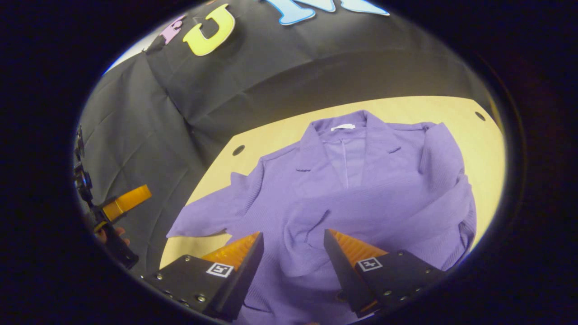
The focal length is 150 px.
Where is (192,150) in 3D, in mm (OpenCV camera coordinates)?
(-587, -107, 732)

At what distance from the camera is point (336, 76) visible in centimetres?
32.9

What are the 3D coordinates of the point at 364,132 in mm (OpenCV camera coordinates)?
(151, -76, 260)

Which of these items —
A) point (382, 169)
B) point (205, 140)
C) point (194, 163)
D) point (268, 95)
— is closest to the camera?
point (382, 169)

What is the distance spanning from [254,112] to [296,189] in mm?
446

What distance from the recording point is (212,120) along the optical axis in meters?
0.594

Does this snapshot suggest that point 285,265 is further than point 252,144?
No

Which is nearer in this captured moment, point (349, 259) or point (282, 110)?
point (349, 259)

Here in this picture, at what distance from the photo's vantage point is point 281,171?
0.997 ft

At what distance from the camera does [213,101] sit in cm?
51.9

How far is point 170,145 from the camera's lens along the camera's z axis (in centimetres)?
67.7

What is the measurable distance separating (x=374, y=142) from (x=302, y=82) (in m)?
0.310

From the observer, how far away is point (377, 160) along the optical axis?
0.203 meters

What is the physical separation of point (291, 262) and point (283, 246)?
0.030 m

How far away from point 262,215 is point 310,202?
9.0 cm

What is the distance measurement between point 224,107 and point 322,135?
479 mm

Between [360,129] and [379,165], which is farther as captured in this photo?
[360,129]

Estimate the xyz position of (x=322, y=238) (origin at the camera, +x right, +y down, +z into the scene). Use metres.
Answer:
(0.042, 0.103, 0.160)

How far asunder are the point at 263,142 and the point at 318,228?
0.344 metres

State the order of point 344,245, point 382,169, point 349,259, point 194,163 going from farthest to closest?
point 194,163 > point 382,169 > point 344,245 > point 349,259

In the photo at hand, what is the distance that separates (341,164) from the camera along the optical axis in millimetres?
243

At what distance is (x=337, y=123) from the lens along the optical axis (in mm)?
307

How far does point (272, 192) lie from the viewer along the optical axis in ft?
0.890
